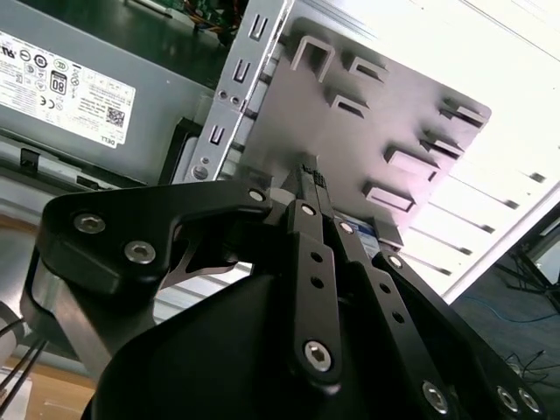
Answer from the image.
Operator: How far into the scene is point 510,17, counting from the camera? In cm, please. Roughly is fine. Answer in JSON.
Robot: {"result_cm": 31}
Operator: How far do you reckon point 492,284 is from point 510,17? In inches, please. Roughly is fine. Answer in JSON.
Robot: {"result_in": 58}
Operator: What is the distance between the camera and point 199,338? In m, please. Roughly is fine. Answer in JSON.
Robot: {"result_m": 0.07}
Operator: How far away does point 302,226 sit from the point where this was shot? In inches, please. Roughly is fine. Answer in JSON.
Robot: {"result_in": 4}
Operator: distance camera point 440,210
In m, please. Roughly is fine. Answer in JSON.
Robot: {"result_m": 0.41}
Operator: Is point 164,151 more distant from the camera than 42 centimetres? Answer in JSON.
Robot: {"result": false}
